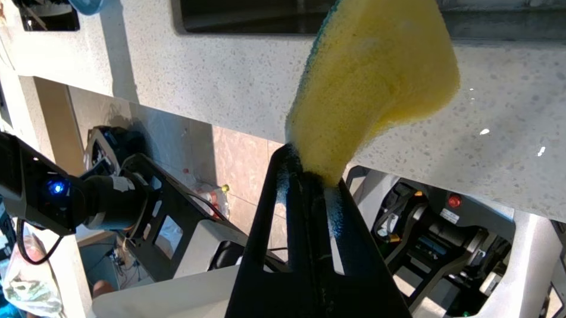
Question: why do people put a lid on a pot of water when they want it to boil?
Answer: to trap heat so it boils faster

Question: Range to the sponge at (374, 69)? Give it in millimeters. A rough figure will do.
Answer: 134 mm

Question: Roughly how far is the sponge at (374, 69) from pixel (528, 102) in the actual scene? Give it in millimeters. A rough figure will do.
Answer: 146 mm

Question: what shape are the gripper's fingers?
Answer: they're long and narrow, tapering toward the tips.

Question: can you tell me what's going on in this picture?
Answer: a black gripper is holding a yellow sponge over a speckled pale countertop, with robot parts and a tiled floor visible below.

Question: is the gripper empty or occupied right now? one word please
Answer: occupied

